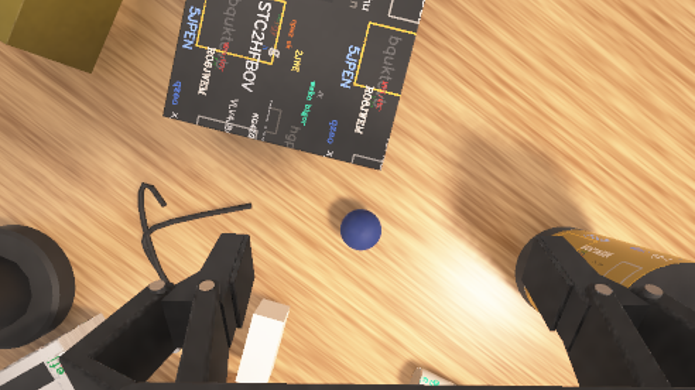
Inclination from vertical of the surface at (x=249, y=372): 90 deg
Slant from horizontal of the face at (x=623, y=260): 90 deg
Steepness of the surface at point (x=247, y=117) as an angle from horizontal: 0 deg
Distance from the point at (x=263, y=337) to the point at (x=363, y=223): 0.103 m
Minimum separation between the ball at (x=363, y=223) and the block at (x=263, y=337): 0.066 m
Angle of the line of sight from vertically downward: 4 deg
